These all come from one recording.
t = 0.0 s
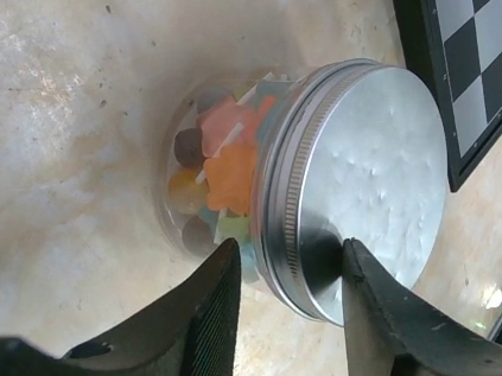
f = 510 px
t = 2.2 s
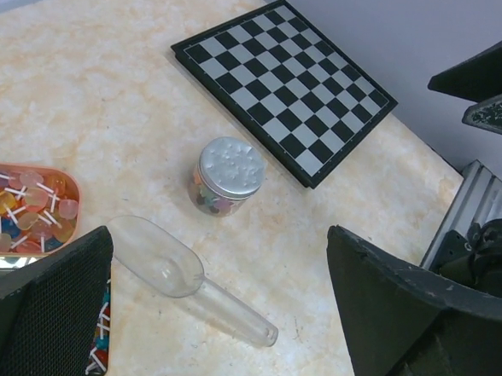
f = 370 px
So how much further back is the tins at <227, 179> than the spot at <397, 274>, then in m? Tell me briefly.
The gap is 0.343 m.
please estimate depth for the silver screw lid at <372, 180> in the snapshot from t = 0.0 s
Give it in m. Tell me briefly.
Somewhere near 0.152 m.
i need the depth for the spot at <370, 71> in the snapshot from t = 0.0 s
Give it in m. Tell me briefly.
The depth is 0.144 m.
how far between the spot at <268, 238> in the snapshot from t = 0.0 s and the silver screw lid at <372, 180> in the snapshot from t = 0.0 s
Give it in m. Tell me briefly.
It's about 0.038 m.
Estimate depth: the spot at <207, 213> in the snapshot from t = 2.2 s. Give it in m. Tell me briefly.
It's 0.485 m away.
